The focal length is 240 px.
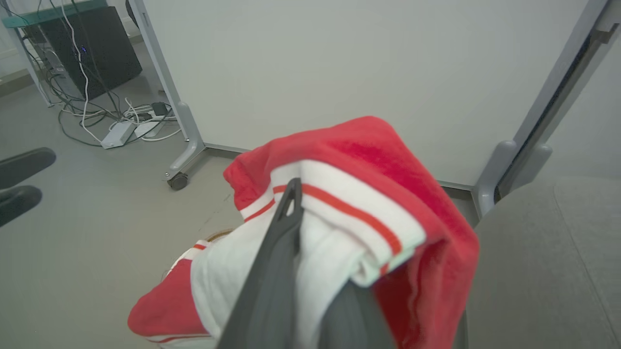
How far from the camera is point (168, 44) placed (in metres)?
0.657

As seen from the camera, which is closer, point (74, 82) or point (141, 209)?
point (141, 209)

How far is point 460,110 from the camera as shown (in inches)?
21.28

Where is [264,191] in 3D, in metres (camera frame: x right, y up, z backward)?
(-0.028, -0.012, -0.149)

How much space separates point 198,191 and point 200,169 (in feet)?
0.384

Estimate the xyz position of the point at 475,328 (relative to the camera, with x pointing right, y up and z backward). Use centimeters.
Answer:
(25.4, -23.8, -34.5)

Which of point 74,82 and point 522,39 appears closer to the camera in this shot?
point 522,39

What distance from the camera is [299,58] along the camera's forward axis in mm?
575

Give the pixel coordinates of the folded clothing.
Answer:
(368, 159)

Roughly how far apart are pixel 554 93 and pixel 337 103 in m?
0.469

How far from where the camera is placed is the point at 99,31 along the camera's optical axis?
1.393 meters

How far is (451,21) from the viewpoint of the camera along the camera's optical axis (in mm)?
439

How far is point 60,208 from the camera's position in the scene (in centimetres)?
77.2

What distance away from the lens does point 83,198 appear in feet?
2.634

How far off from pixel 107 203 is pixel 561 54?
126.2 cm

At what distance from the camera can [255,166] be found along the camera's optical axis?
149 mm

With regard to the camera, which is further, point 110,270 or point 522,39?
point 110,270

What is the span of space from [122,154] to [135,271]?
62.3 cm
